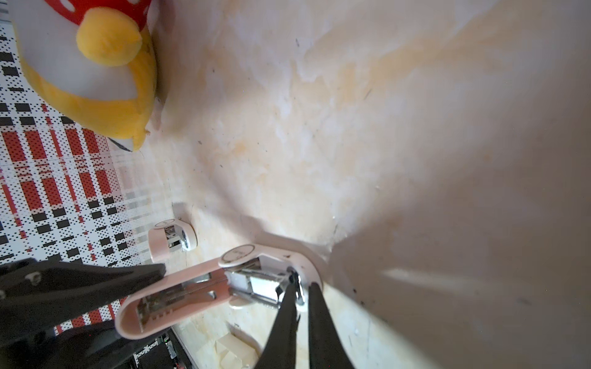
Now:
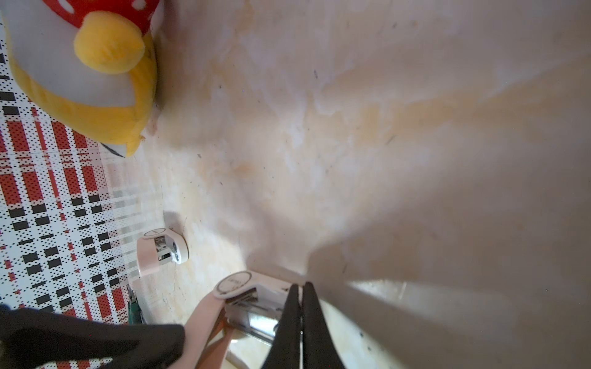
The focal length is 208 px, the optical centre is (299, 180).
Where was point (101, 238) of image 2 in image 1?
[117, 238]
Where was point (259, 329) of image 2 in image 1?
[263, 295]
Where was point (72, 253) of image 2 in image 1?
[92, 253]
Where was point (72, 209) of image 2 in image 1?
[89, 212]
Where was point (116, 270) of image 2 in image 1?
hidden
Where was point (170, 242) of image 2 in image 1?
[179, 230]
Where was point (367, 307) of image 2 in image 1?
[358, 263]
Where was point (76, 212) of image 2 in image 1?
[93, 214]
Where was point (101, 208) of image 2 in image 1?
[115, 210]
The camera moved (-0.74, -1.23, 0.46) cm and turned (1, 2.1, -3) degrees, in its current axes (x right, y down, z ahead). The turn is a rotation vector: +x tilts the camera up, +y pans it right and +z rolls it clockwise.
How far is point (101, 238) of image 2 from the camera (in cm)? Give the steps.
Match in image 1: (117, 238)
Lens distortion: small
Corrected for the turn = (117, 238) rotated by (-1, -2.1, 3) degrees = (99, 234)
Disparity in y = 234 - 238 = -4 px, too small to triangulate
Depth ~ 63.0 cm
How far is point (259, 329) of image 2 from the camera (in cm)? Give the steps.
Match in image 1: (263, 295)
Lens distortion: small, but non-square pixels can throw off triangulation
Depth ~ 10.6 cm
